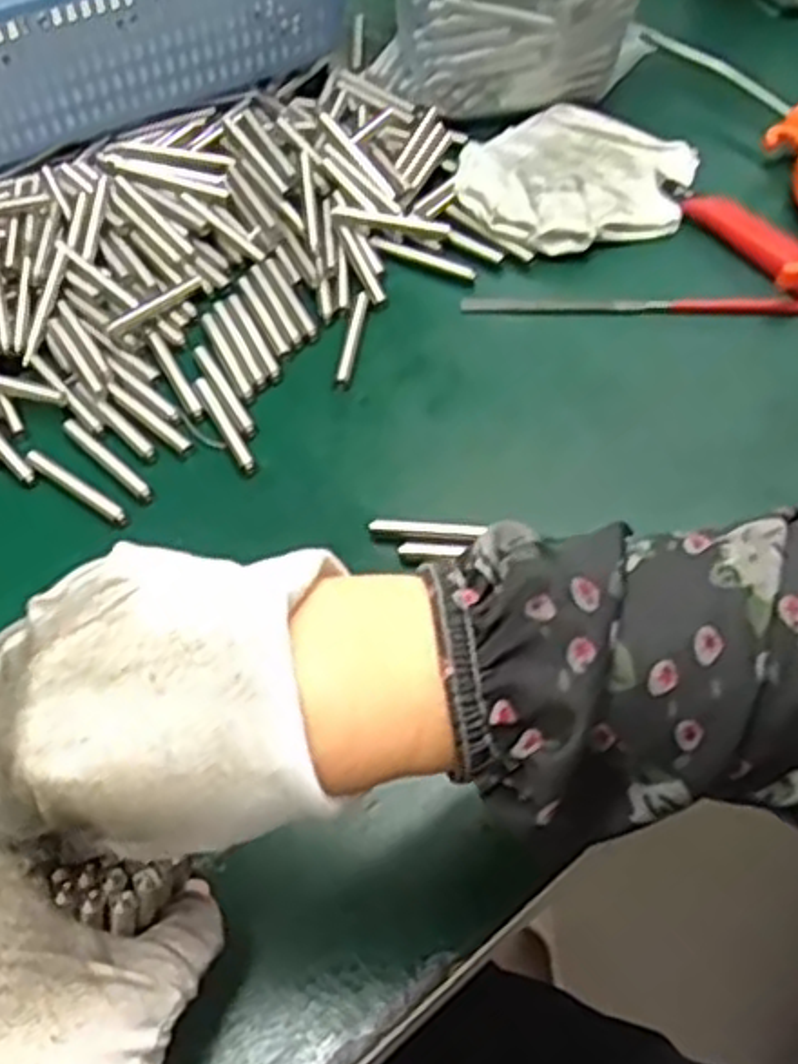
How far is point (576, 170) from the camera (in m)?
0.526
